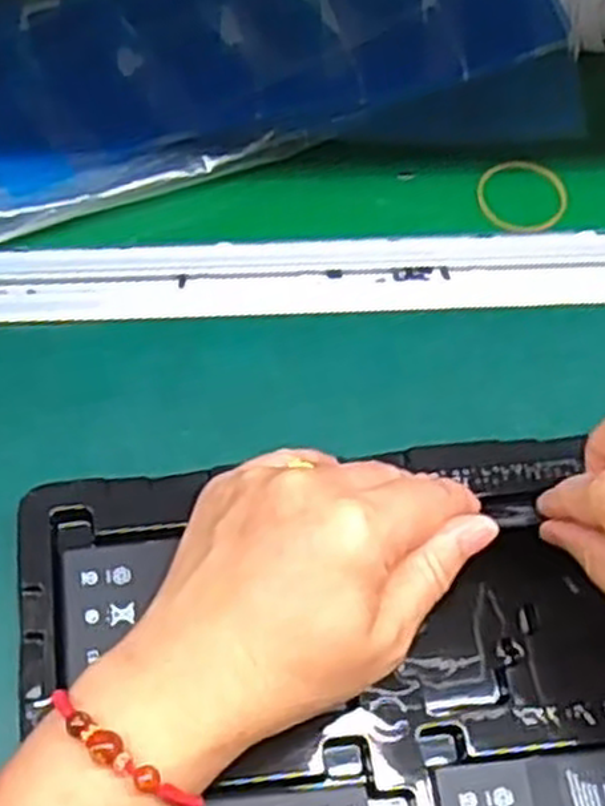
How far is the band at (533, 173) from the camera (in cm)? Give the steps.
Edges: (475, 197), (569, 197)
Actual size ≈ 4.7 cm
Size in the image = 569 − 475 = 94 px
Focal length ≈ 960 px
Depth = focal length × actual size / size in the image = 960 × 4.7 / 94 = 48.0 cm
